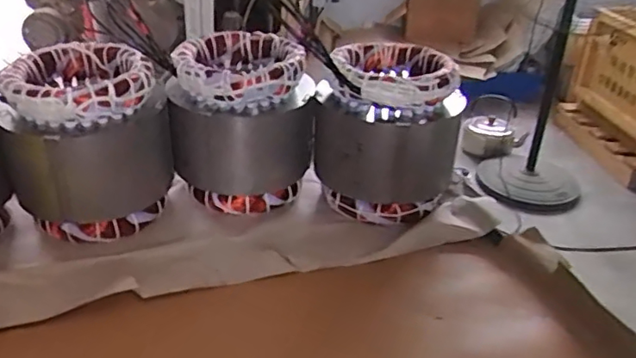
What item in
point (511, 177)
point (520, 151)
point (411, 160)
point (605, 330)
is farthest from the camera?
point (520, 151)

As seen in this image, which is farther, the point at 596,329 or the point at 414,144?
the point at 414,144

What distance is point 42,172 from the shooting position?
0.511m

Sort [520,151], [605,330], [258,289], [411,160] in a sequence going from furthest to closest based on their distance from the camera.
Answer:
[520,151] → [411,160] → [258,289] → [605,330]

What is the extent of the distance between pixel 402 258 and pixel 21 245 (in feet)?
1.207

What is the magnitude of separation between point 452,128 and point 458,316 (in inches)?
7.29

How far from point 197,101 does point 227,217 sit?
12.8 centimetres

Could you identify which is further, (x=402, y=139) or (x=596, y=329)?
(x=402, y=139)

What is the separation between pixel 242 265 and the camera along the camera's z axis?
1.760 ft

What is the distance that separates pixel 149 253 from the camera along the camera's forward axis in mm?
550

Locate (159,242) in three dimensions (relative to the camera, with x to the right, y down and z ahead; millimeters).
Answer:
(-157, 63, 568)

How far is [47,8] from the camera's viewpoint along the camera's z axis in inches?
88.29

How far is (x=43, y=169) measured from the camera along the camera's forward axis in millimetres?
510

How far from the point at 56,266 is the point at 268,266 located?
0.196 metres

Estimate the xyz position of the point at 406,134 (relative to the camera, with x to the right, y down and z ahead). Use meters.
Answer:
(0.084, -0.042, 0.542)

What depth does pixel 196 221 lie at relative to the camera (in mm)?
603

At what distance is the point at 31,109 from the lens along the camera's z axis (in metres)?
0.485

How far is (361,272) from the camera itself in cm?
53.9

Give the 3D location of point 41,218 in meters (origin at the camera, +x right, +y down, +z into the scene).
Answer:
(-0.260, 0.037, 0.539)

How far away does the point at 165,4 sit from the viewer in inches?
93.37

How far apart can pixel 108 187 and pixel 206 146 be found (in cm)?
10.0

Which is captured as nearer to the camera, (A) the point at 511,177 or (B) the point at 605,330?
(B) the point at 605,330

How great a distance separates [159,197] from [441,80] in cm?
30.2
